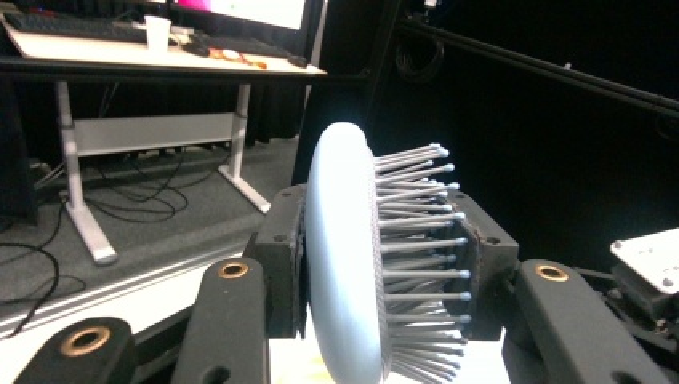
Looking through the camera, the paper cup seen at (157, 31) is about 109.7 centimetres away.
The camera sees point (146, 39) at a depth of 114.2 centimetres.
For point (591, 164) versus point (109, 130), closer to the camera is point (591, 164).
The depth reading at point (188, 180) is 182.1 centimetres.
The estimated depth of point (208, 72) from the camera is 99.8 centimetres.
